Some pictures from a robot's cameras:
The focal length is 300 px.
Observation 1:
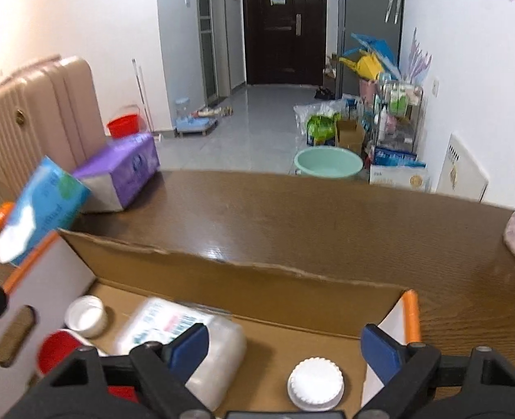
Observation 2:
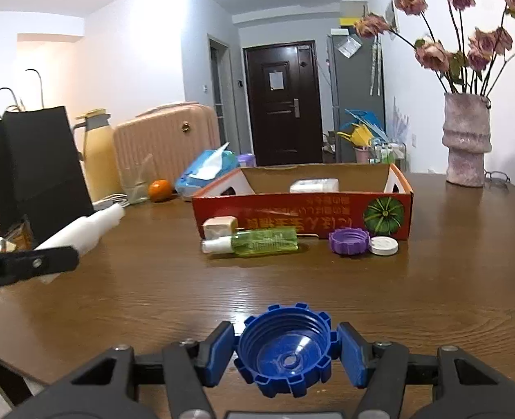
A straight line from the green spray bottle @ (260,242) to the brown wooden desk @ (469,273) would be 10.6 inches long.
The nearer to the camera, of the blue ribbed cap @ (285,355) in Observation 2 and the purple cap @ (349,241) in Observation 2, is the blue ribbed cap.
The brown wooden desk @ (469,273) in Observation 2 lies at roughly 11.5 inches from the camera.
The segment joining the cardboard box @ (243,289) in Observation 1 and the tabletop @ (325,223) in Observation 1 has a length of 6.5 inches.
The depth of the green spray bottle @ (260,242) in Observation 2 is 15.7 inches.
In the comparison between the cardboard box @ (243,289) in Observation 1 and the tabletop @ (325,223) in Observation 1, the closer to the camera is the cardboard box.
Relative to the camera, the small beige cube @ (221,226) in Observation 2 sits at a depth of 16.9 inches.
